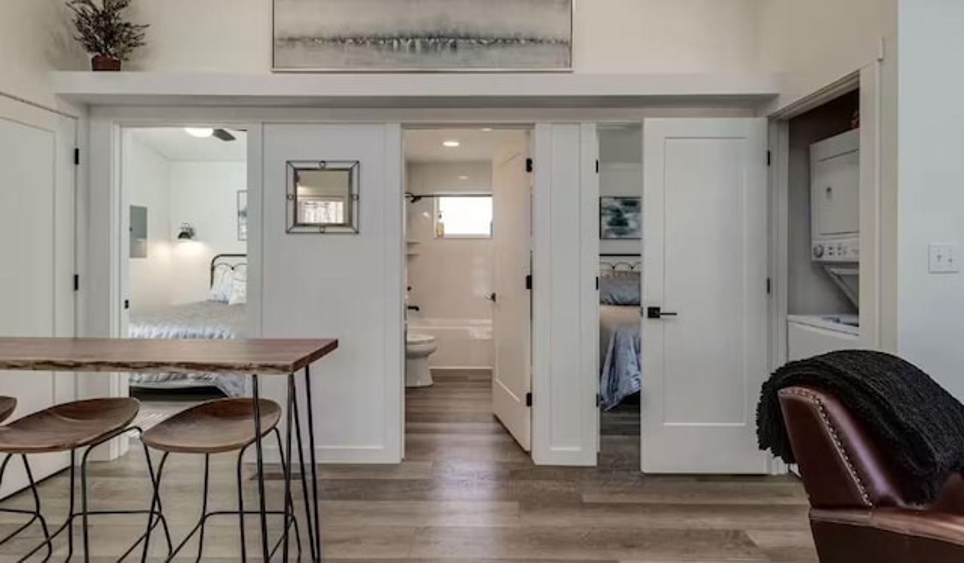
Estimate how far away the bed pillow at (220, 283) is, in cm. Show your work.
Endpoints: (227, 267), (218, 301)
Actual size ≈ 38.4 cm
Size in the image = √((227 - 218)² + (301 - 267)²) = 35 px
Focal length ≈ 560 px
Distance = focal length × actual size / size in the image = 560 × 38.4 / 35 = 614.4 cm
